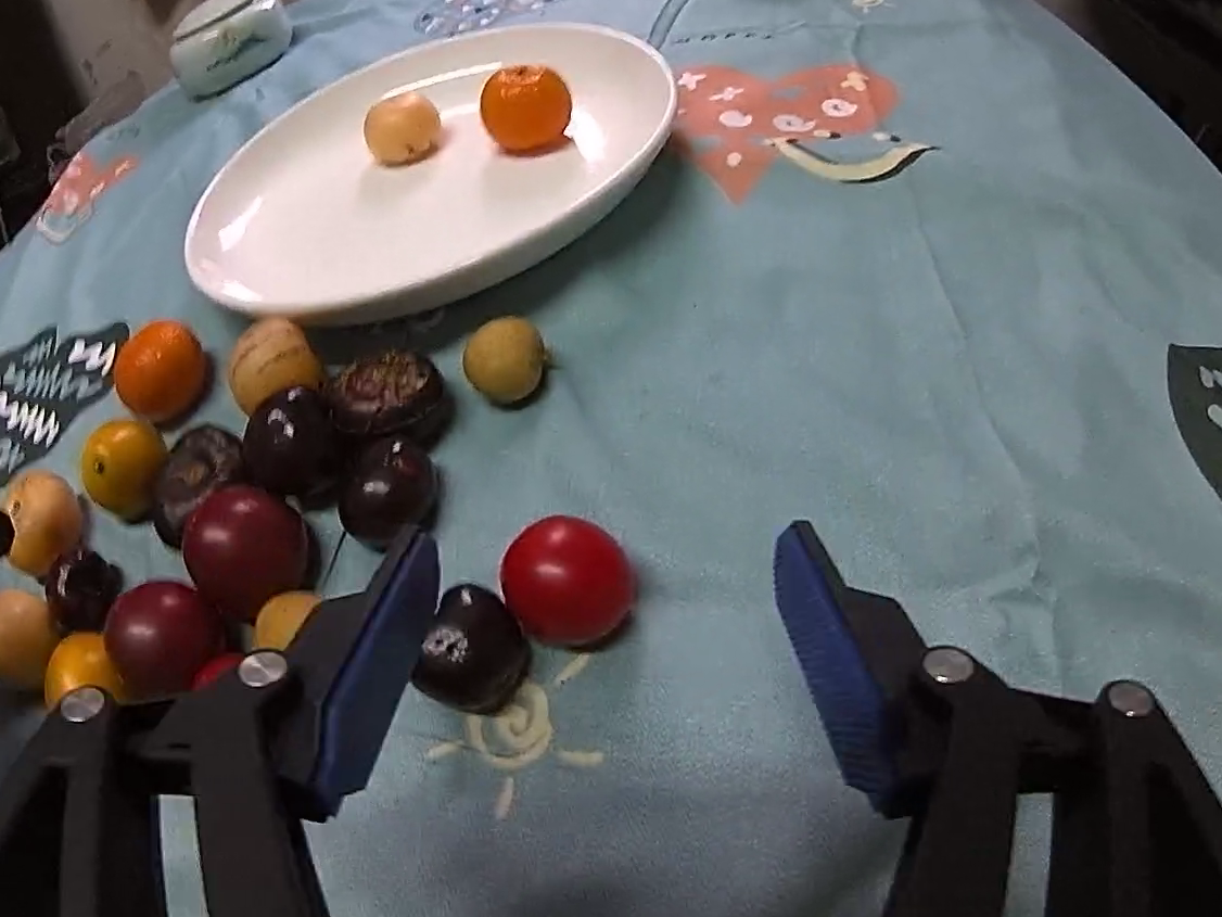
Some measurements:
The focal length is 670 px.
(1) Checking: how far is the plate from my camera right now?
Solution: 311 millimeters
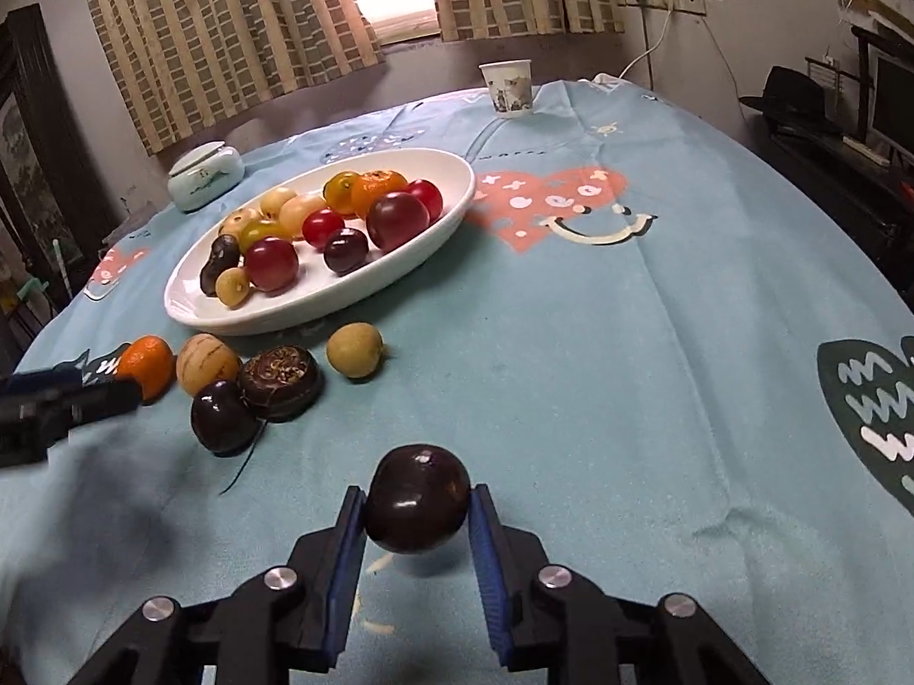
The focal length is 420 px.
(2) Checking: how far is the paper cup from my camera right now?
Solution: 437 millimeters
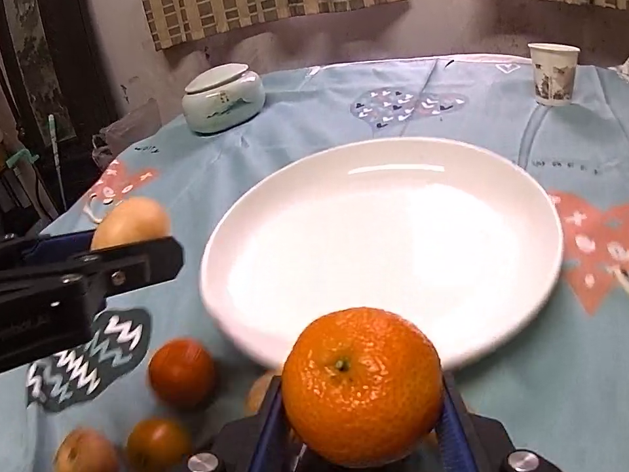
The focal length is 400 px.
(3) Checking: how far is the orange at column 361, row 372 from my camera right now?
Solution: 97 millimeters
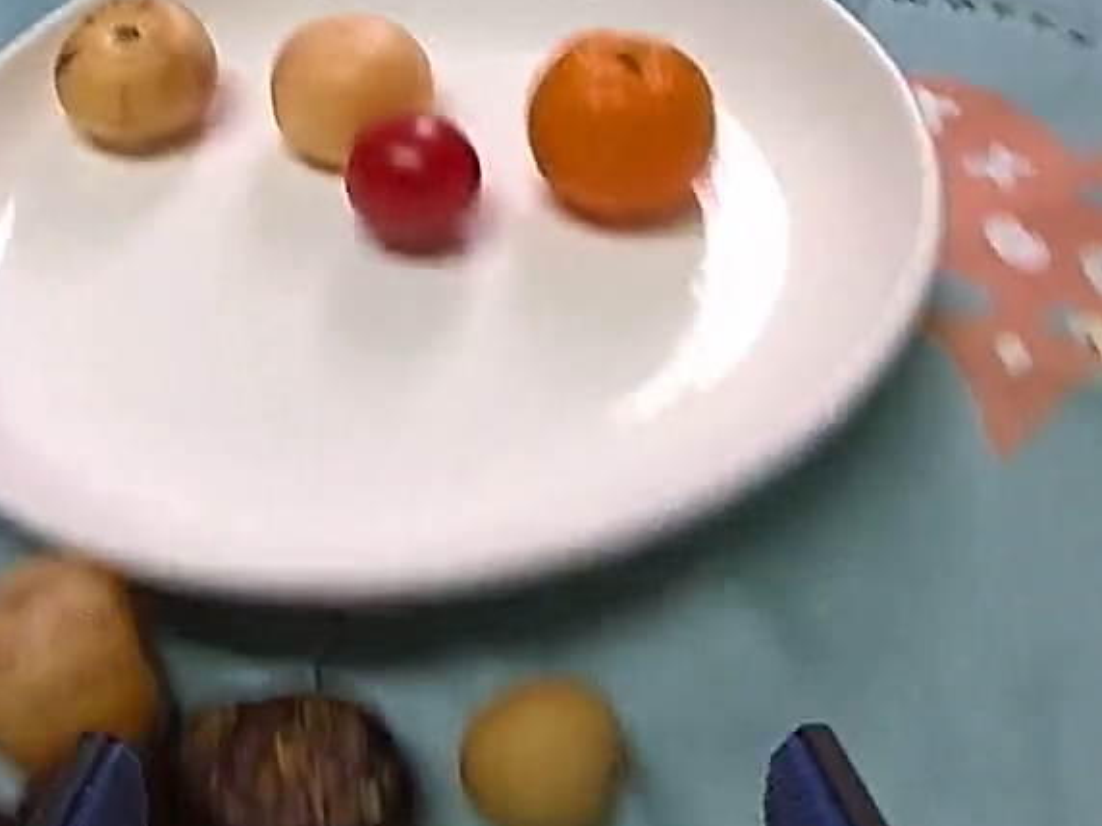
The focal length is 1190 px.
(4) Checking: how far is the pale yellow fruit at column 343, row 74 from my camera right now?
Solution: 292 millimeters
